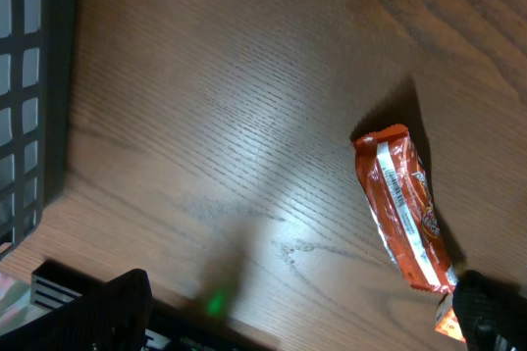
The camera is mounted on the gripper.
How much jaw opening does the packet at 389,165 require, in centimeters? 4.6
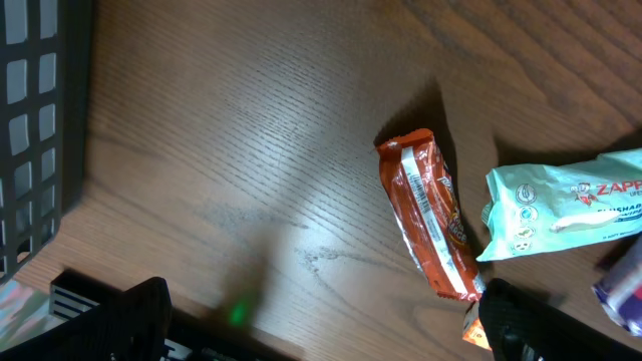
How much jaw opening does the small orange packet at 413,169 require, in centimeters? 4.6
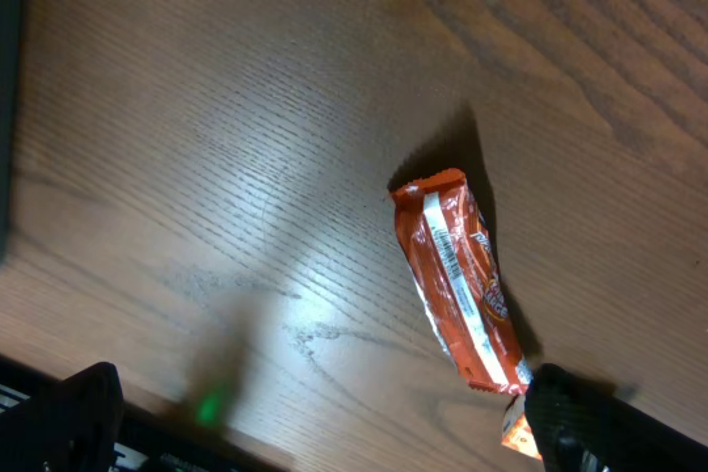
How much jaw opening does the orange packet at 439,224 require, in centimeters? 4.7
